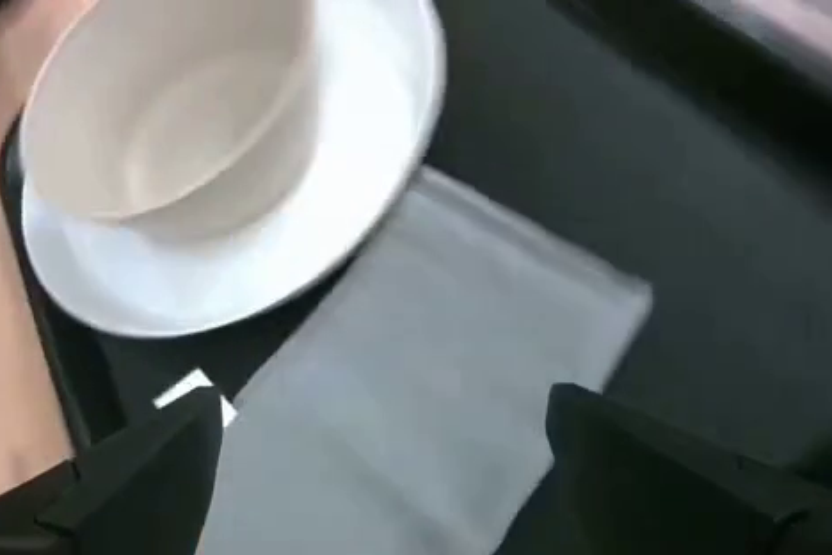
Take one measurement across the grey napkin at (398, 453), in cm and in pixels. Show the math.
True span ≈ 12.9 cm
Endpoints: (266, 367), (508, 524)
Apparent span = sqrt((508 - 266)^2 + (524 - 367)^2) = 288 px
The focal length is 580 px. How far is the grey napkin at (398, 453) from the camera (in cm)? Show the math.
Depth = focal length * true span / apparent span = 580 * 12.9 / 288 = 26.0 cm
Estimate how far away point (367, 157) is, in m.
0.28
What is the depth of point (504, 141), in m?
0.28
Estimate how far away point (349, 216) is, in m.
0.28
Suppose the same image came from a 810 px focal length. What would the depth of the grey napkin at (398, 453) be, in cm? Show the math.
Depth = focal length * true span / apparent span = 810 * 12.9 / 288 = 36.3 cm
